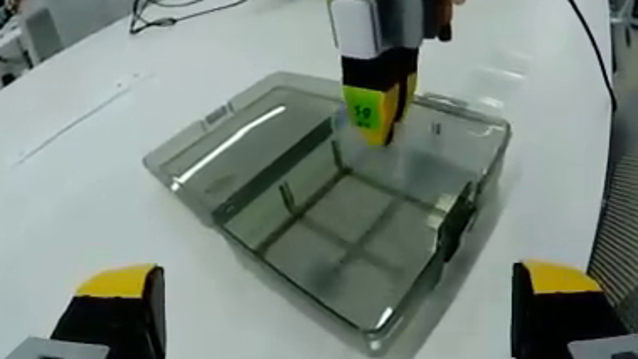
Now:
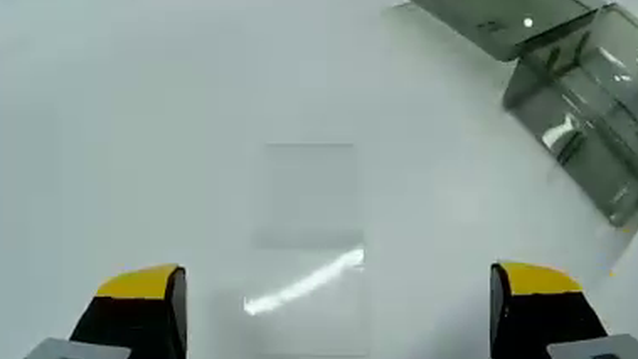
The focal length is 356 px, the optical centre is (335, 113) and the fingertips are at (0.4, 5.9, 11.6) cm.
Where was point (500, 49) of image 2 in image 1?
[209, 216]
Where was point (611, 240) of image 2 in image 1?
out of view
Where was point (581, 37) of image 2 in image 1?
[330, 150]
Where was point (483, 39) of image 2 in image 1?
[202, 208]
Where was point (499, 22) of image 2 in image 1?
[226, 177]
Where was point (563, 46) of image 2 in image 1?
[297, 175]
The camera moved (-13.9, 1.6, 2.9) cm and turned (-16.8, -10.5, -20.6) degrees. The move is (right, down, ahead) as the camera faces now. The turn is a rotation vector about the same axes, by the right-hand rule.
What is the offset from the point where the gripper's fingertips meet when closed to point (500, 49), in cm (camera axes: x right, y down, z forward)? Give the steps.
In image 1: (209, 216)
Lens distortion: too large to triangulate
Estimated depth ≈ 18.7 cm
Right of the camera ≈ 9.5 cm
Down from the camera ≈ -3.7 cm
From the fingertips = (right, down, depth) − fingertips = (9.5, -3.7, 18.7) − (0.4, 5.9, 11.6) = (9.1, -9.6, 7.1) cm
Between the fingers? no
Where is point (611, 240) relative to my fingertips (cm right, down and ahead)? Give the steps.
In image 1: out of view, so can't triangulate
Estimated depth ≈ 14.3 cm
Right of the camera ≈ 15.3 cm
Down from the camera ≈ 7.0 cm
From the fingertips = (right, down, depth) − fingertips = (15.3, 7.0, 14.3) − (0.4, 5.9, 11.6) = (14.9, 1.1, 2.7) cm
Between the fingers? no
